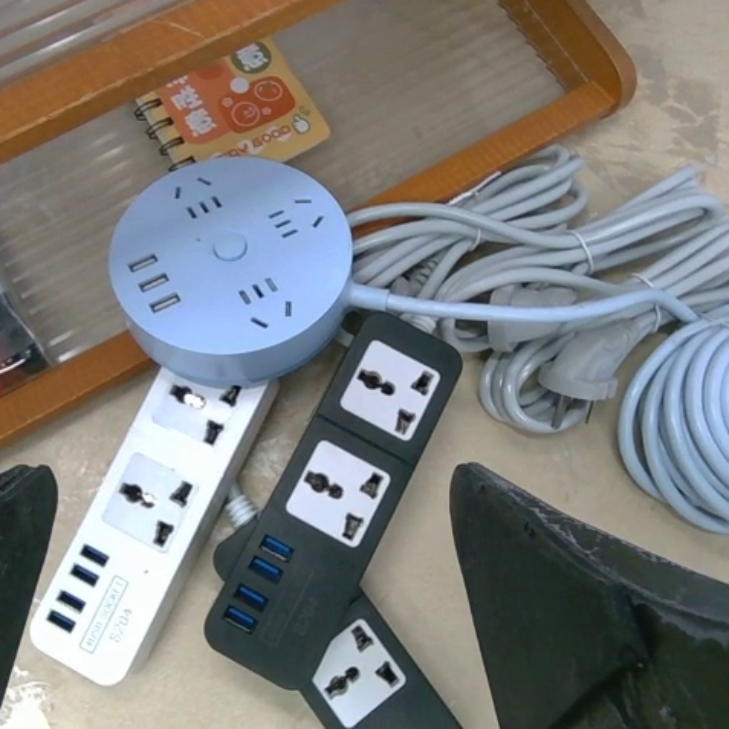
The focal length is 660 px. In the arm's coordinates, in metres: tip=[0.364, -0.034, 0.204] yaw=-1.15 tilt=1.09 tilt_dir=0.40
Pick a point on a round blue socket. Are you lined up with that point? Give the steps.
Round blue socket: pixel (233, 236)
Going straight down, the gripper lands at: (250, 514)
Gap right in the picture ≈ -0.010 m
Gap up in the picture ≈ 0.118 m
Picture right, in the arm's axes = (cos(yaw), sin(yaw)) = (cos(-1.15), sin(-1.15)) = (0.408, -0.913)
Picture up, in the arm's axes = (-sin(yaw), cos(yaw)) = (0.913, 0.408)
Move = gap right · picture right + gap up · picture up = -0.010 · (0.408, -0.913) + 0.118 · (0.913, 0.408) = (0.104, 0.057) m
Target = tip + move = (0.364, -0.034) + (0.104, 0.057) = (0.468, 0.023) m
Length of the move = √(0.104² + 0.057²) = 0.119 m
Lined up (within 0.02 m)? 0.119 ≥ 0.02, so no
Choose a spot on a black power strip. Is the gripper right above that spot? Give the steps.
Black power strip: pixel (291, 590)
Going straight down, the gripper lands at: (250, 514)
Gap right in the picture ≈ 0.017 m
Gap up in the picture ≈ -0.033 m
Picture right, in the arm's axes = (cos(yaw), sin(yaw)) = (cos(-1.15), sin(-1.15)) = (0.408, -0.913)
Picture up, in the arm's axes = (-sin(yaw), cos(yaw)) = (0.913, 0.408)
Move = gap right · picture right + gap up · picture up = 0.017 · (0.408, -0.913) + (-0.033) · (0.913, 0.408) = (-0.023, -0.029) m
Target = tip + move = (0.364, -0.034) + (-0.023, -0.029) = (0.341, -0.063) m
Length of the move = √((-0.023)² + (-0.029)²) = 0.037 m
Lined up (within 0.02 m)? 0.037 ≥ 0.02, so no
